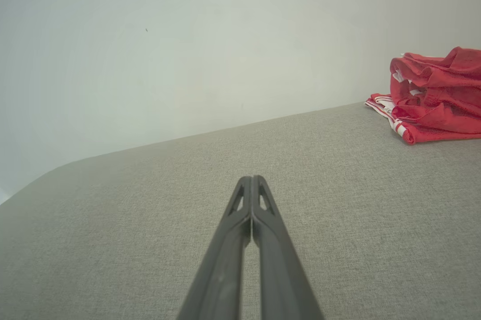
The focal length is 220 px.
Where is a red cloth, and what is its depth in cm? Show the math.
Pixel: (478, 99)
Edge pixels: (464, 49), (471, 138)
Size in pixels = sqrt((471 - 464)**2 + (138 - 49)**2) = 89 px
Real size ~ 10.6 cm
Depth = focal length * real size / size in pixels = 220 * 10.6 / 89 = 26.2 cm
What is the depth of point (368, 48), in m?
0.536
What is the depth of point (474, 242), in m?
0.167
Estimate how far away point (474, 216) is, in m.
0.184
